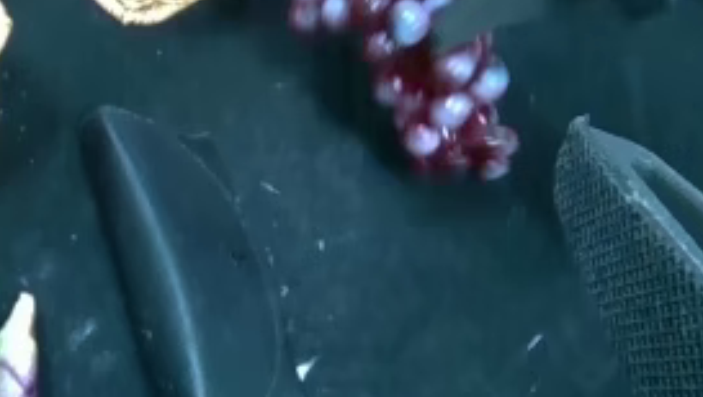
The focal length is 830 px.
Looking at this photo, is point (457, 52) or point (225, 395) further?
point (457, 52)

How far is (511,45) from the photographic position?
580 millimetres

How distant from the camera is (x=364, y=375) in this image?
414mm

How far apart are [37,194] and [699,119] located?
454 mm

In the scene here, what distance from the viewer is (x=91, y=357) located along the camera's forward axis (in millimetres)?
357

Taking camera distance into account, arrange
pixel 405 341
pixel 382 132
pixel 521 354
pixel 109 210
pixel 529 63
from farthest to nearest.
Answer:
pixel 529 63
pixel 382 132
pixel 521 354
pixel 405 341
pixel 109 210

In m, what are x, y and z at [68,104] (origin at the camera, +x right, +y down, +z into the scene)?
(-0.146, -0.049, 0.413)

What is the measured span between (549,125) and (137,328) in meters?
0.310

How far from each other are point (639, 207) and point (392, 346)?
1.074 ft

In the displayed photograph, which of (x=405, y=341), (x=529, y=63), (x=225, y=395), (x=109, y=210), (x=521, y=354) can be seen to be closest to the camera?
(x=225, y=395)

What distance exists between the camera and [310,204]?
449 mm

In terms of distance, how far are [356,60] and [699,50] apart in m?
0.287

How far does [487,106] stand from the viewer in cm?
42.2

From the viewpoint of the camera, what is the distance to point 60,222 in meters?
0.381

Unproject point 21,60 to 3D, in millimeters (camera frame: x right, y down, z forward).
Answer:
(-172, -73, 412)

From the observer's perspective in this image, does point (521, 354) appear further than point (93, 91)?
Yes

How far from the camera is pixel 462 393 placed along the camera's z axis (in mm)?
434

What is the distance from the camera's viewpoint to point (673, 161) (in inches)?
23.22

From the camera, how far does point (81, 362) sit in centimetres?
35.4

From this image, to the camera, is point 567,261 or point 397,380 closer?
point 397,380

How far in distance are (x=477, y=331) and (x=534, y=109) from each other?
16.9 centimetres

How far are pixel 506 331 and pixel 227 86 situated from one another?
0.199 m

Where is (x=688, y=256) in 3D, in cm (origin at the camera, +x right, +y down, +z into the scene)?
(3.7, 0.6, 10.2)
